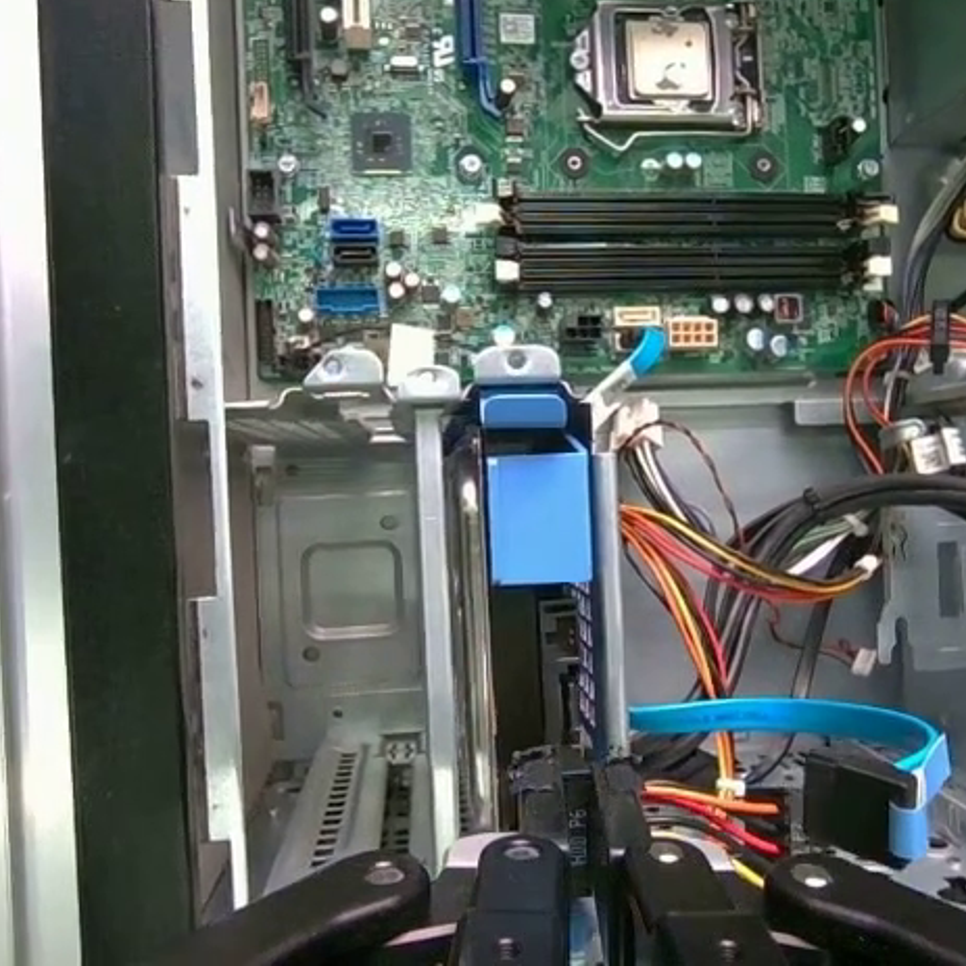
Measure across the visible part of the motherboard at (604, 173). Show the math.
Real size ≈ 24.6 cm
Opposite edges: (247, 173), (879, 173)
Size in the image = 879 - 247 = 632 px
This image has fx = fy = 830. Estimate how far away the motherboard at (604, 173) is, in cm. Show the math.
Depth = focal length · real size / size in the image = 830 · 24.6 / 632 = 32.3 cm
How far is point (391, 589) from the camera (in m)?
0.320
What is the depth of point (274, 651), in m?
0.312
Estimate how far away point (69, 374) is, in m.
0.142
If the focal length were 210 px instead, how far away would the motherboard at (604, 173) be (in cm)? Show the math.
Depth = focal length · real size / size in the image = 210 · 24.6 / 632 = 8.2 cm
